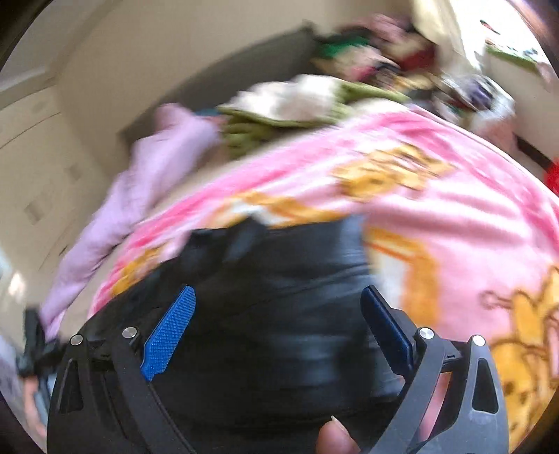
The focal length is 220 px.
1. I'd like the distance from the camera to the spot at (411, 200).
~0.249 meters
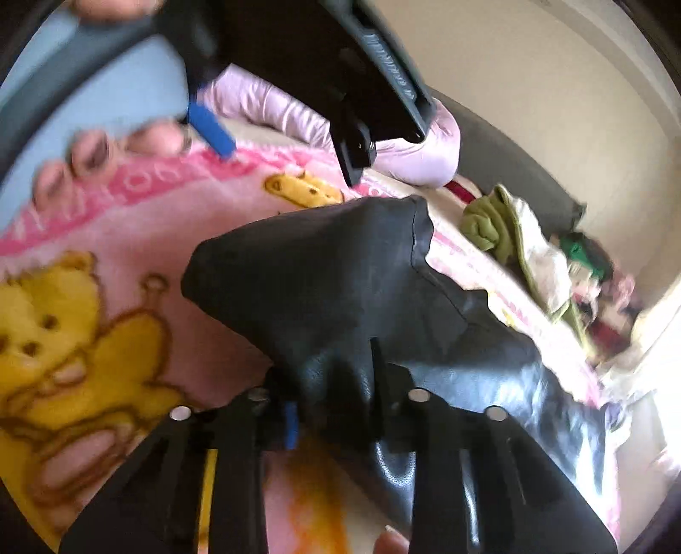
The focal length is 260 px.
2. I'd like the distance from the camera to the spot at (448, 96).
~1.572 meters
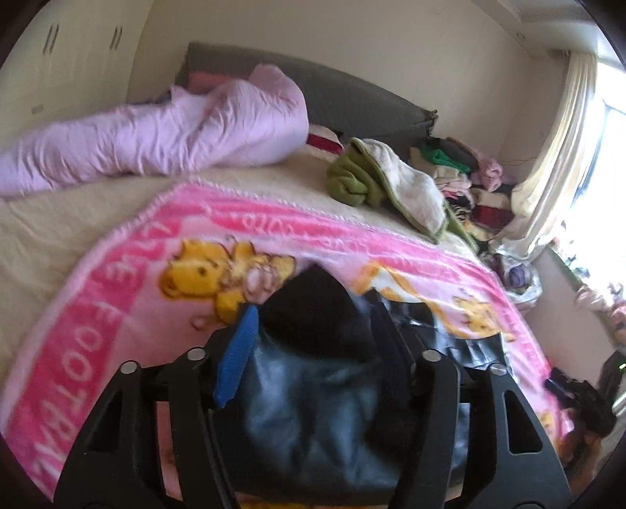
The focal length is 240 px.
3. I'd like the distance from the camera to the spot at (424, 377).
~0.062 meters
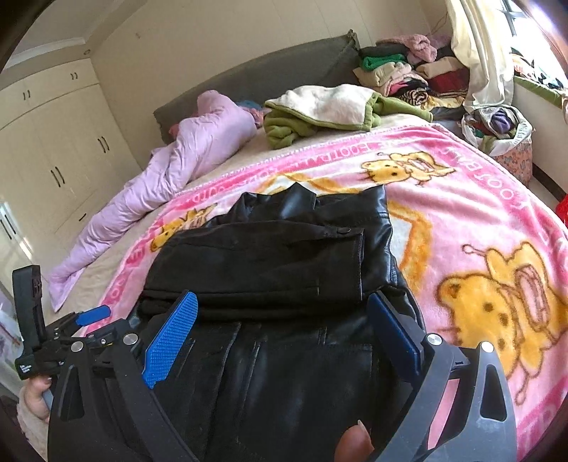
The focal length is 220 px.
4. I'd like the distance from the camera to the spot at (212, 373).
~0.204 meters
